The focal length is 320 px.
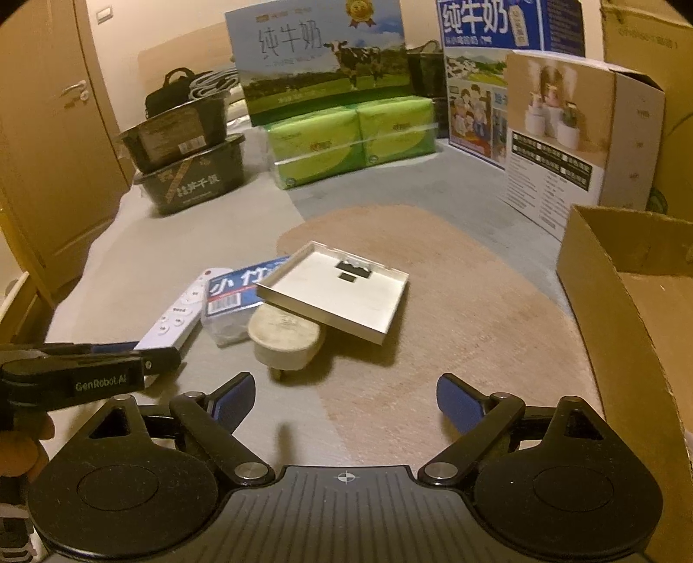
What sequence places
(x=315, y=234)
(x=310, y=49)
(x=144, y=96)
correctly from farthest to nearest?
1. (x=144, y=96)
2. (x=310, y=49)
3. (x=315, y=234)

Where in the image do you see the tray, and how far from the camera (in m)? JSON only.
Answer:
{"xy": [336, 288], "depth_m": 0.227}

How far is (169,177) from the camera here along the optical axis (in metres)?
0.434

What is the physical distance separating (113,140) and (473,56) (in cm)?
163.2

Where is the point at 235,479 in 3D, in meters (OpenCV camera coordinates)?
(-0.022, 0.035, 0.054)

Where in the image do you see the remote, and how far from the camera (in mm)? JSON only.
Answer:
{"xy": [180, 314], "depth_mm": 251}

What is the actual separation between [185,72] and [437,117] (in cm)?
126.7

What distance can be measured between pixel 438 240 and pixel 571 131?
17.0 cm

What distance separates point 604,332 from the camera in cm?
15.2

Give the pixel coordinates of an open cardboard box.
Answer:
[628,303]

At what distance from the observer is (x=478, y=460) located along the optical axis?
2.41 inches

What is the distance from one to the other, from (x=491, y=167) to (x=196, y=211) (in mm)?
456

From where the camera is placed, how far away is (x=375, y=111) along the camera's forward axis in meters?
0.412

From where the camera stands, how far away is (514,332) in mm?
206

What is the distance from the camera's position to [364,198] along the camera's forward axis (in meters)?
0.384

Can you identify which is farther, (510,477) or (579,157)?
(579,157)

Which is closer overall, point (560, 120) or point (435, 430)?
point (435, 430)

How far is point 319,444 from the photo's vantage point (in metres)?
0.171

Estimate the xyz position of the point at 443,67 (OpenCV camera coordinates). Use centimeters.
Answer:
(17.3, -40.8, 44.2)

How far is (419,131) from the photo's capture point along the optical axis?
0.448 metres
